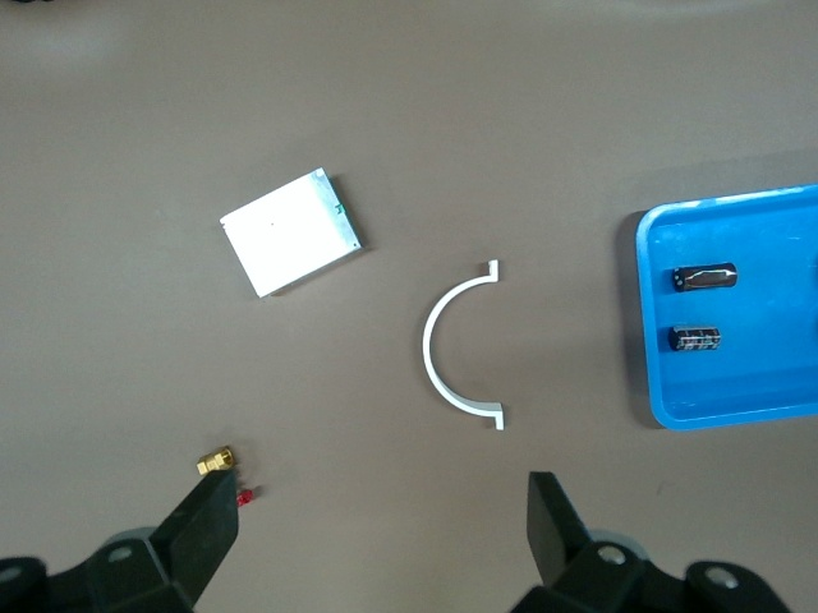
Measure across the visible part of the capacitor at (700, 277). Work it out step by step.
True size ≈ 6.7 cm
Edge pixels: (673, 280), (736, 274)
Apparent size = sqrt((736 - 673)^2 + (280 - 274)^2) = 63 px
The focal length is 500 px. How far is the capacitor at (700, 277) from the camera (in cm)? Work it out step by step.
Distance from the camera = focal length * true size / apparent size = 500 * 6.7 / 63 = 53.2 cm
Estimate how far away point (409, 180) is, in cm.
58.2
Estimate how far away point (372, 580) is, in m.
0.627
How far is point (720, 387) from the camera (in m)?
0.597
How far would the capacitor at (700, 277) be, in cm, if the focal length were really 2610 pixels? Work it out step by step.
Distance from the camera = focal length * true size / apparent size = 2610 * 6.7 / 63 = 277.6 cm
